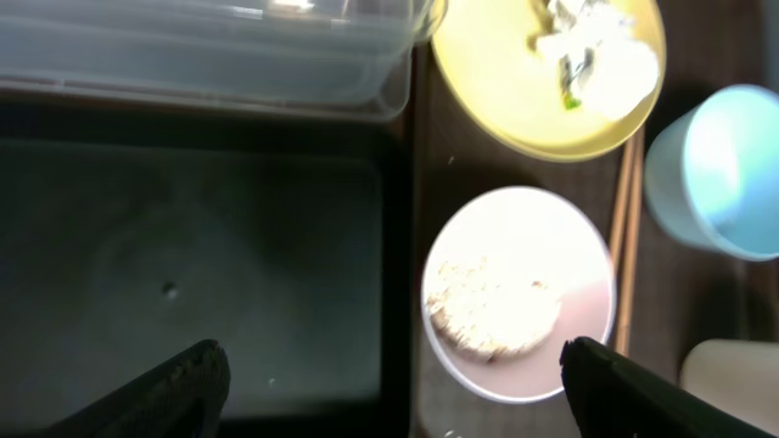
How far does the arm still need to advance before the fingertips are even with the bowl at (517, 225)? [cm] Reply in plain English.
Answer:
Something like 15.9 cm.
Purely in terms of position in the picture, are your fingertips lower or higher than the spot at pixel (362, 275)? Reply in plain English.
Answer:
The fingertips are lower in the picture.
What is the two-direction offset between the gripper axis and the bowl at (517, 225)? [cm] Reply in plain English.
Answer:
It's 8.2 cm to the right and 4.5 cm down.
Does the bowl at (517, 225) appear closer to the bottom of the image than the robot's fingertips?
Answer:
No.
